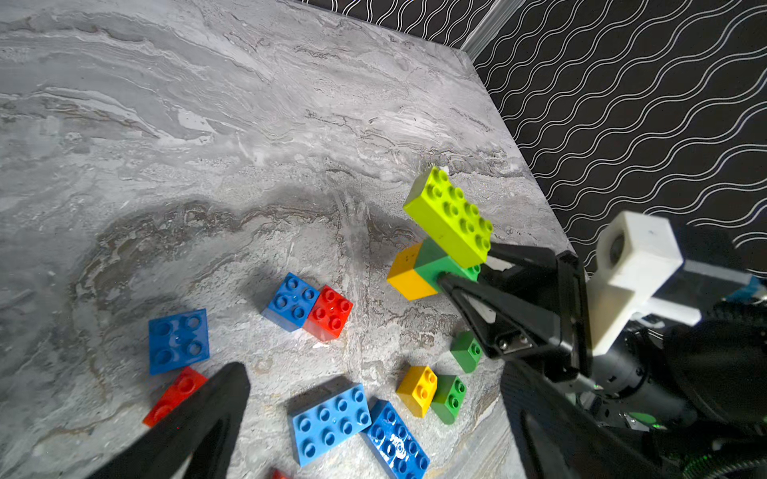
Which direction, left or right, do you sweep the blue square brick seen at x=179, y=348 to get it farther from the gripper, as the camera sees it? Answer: Left
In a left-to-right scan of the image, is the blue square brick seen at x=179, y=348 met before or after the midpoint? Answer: Before
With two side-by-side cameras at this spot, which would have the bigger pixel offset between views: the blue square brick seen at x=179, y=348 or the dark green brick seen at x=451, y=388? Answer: The blue square brick
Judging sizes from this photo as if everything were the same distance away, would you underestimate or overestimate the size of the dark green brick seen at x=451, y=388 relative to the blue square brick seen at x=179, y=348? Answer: Underestimate
